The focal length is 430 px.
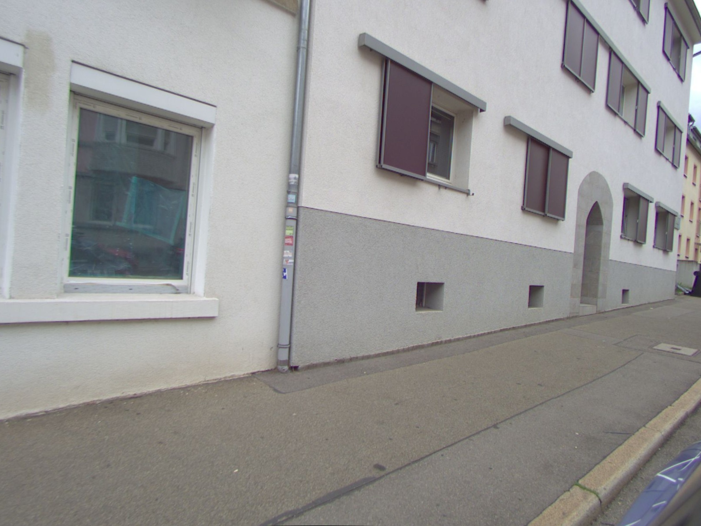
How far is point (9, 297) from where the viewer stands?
9.56 feet

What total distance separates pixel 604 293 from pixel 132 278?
1102cm

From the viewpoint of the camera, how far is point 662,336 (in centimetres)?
814

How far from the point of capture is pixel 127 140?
357 cm

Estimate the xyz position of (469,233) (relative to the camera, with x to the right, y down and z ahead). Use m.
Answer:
(1.78, -0.43, 6.74)

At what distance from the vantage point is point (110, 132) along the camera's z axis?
3505mm

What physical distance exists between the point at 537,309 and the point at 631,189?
21.4ft

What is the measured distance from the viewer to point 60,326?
3157mm

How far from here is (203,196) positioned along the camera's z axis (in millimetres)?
4065

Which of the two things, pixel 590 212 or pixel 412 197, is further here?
pixel 590 212

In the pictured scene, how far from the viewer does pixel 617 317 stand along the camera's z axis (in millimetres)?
10189

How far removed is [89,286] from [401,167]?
362 centimetres

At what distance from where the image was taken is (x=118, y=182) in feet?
11.8

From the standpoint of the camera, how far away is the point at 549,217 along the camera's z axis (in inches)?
343

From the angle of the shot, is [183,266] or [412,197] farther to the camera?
[412,197]

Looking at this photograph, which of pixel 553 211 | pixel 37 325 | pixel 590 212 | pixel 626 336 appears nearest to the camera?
pixel 37 325

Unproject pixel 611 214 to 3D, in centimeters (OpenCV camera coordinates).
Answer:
(636, -114, 1110)

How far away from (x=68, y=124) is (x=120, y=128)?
40 centimetres

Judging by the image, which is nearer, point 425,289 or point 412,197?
point 412,197

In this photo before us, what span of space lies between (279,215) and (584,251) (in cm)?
807

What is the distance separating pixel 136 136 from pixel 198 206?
788 mm

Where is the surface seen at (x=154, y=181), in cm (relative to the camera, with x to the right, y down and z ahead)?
(-176, -70, 378)

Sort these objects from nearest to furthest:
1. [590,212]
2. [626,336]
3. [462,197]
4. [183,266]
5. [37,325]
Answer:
[37,325] → [183,266] → [462,197] → [626,336] → [590,212]
